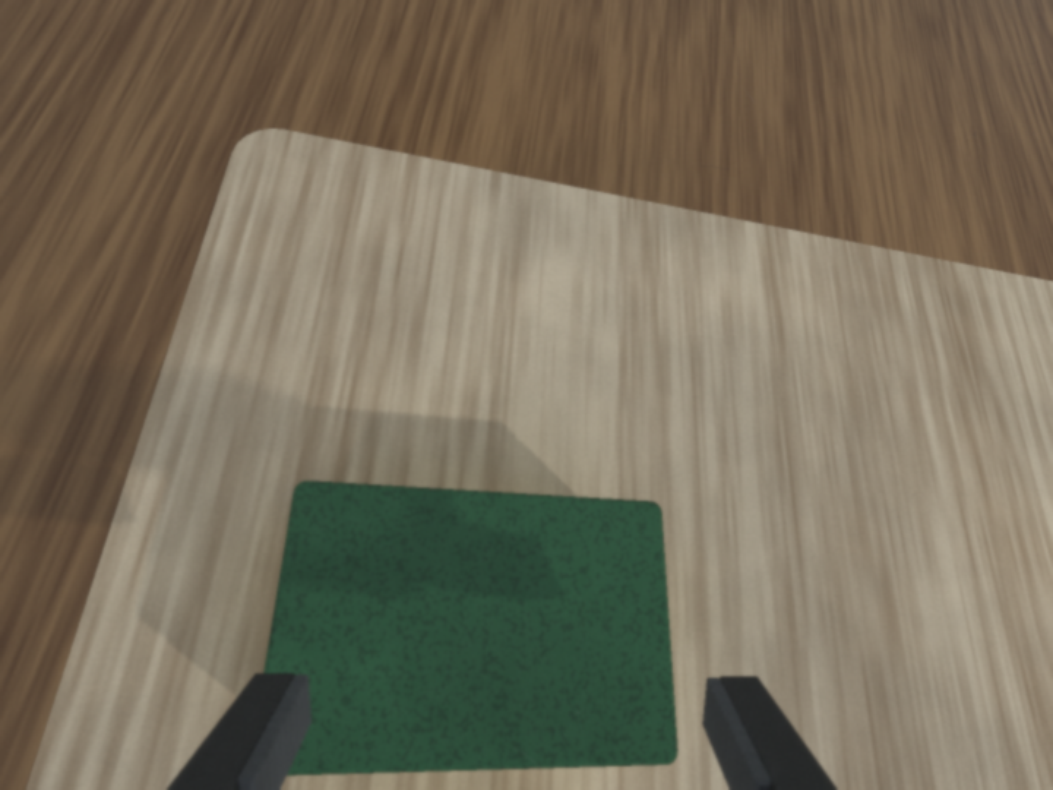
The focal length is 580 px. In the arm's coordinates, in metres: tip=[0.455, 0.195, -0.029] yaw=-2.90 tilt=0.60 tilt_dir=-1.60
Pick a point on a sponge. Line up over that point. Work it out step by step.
Sponge: pixel (474, 629)
Where the gripper would land if it went straight down: (489, 685)
Gap right in the picture ≈ -0.005 m
Gap up in the picture ≈ 0.010 m
Picture right, in the arm's axes = (cos(yaw), sin(yaw)) = (cos(-2.90), sin(-2.90)) = (-0.971, -0.239)
Picture up, in the arm's axes = (-sin(yaw), cos(yaw)) = (0.239, -0.971)
Move = gap right × picture right + gap up × picture up = -0.005 × (-0.971, -0.239) + 0.010 × (0.239, -0.971) = (0.007, -0.009) m
Target = tip + move = (0.455, 0.195) + (0.007, -0.009) = (0.462, 0.186) m
Distance to move = √(0.007² + (-0.009)²) = 0.011 m
Lined up before moving (within 0.02 m)? 0.011 < 0.02, so yes
